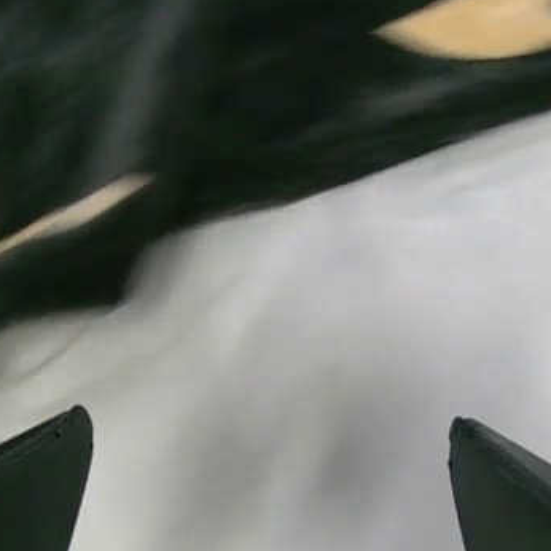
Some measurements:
### What's the remaining forward stroke to the black velvety flowered pillowcase at (53, 118), in cm? Answer in JSON.
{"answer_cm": 16.5}

### The black velvety flowered pillowcase at (53, 118) sideways from the fingers: how far, in cm? Answer in JSON. Use signs: + is right.
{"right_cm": -10.0}

